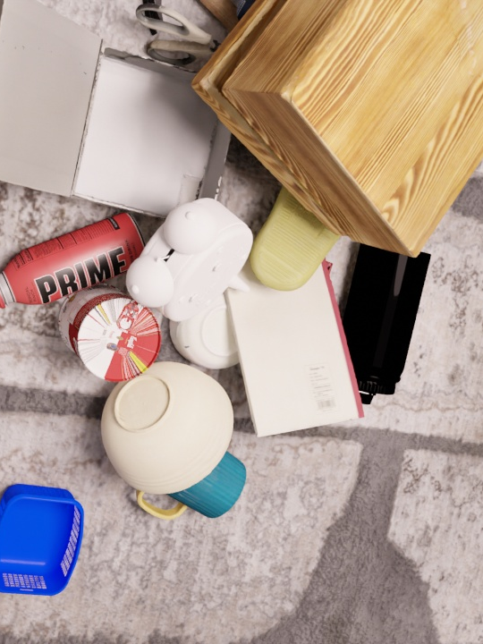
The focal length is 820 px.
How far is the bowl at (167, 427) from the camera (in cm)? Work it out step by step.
Edges: (100, 426), (234, 426)
Real size across the line of sight ~ 14.4 cm
Size in pixels = 234 - 100 = 134 px
Distance = focal length * real size / size in pixels = 820 * 14.4 / 134 = 88.1 cm
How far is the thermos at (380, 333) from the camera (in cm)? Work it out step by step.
Edges: (398, 254), (364, 404)
Real size across the line of sight ~ 18.9 cm
Size in pixels = sqrt((398 - 364)**2 + (404 - 254)**2) = 154 px
Distance = focal length * real size / size in pixels = 820 * 18.9 / 154 = 100.6 cm
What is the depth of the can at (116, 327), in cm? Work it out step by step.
Edges: (76, 292), (139, 374)
Real size across the line of sight ~ 11.0 cm
Size in pixels = sqrt((139 - 76)**2 + (374 - 292)**2) = 103 px
Distance = focal length * real size / size in pixels = 820 * 11.0 / 103 = 87.6 cm
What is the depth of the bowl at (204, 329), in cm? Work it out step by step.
Edges: (211, 301), (229, 367)
Real size across the line of sight ~ 7.9 cm
Size in pixels = sqrt((229 - 211)**2 + (367 - 301)**2) = 68 px
Distance = focal length * real size / size in pixels = 820 * 7.9 / 68 = 95.3 cm
